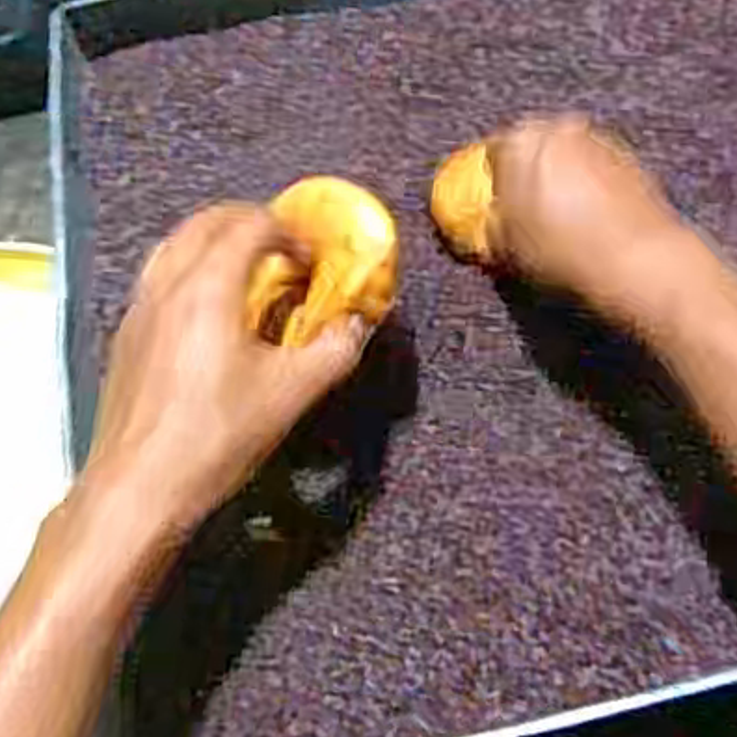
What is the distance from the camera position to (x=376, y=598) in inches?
20.82

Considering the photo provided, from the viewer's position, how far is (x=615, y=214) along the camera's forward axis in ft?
1.55

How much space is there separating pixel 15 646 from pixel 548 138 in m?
0.30

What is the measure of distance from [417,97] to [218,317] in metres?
0.28

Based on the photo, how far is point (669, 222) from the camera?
1.526 ft

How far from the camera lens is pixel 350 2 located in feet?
2.34

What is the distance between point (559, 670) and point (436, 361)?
16.2cm

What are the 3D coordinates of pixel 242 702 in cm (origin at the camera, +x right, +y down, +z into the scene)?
(-5.3, 14.2, 50.5)

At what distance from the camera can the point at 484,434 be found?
0.56 metres

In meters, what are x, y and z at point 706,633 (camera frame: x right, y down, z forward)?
(0.147, 0.115, 0.489)

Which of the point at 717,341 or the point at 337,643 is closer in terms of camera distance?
the point at 717,341

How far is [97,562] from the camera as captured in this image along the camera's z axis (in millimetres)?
422

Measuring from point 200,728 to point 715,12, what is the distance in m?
0.52

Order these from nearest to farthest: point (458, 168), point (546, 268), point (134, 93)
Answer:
point (546, 268)
point (458, 168)
point (134, 93)

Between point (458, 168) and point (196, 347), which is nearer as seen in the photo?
point (196, 347)

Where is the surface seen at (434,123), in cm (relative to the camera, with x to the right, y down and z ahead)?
(4.0, -14.6, 65.7)

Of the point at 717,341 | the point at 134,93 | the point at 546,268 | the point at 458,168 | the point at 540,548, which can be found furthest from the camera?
the point at 134,93

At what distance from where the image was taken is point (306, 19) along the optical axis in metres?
0.71

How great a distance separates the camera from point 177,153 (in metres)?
0.65

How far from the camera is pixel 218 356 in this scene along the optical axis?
1.480 feet

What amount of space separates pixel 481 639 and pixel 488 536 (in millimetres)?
47

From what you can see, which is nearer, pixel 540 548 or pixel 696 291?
pixel 696 291

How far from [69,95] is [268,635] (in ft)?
1.10
